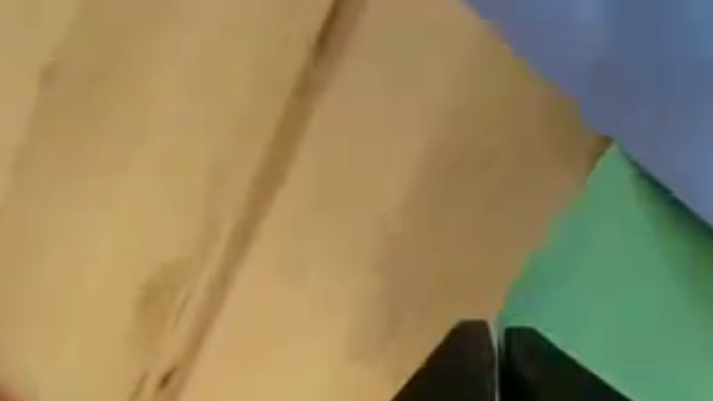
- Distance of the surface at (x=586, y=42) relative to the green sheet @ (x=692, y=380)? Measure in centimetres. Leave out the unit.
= 8
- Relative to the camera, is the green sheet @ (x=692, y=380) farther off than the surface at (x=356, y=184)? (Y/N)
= N
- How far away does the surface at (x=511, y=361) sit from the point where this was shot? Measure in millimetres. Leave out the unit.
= 90
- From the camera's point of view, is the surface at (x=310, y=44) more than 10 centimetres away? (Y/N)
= Y
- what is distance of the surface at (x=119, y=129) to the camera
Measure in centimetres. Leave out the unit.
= 25
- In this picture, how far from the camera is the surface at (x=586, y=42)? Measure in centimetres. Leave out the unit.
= 18
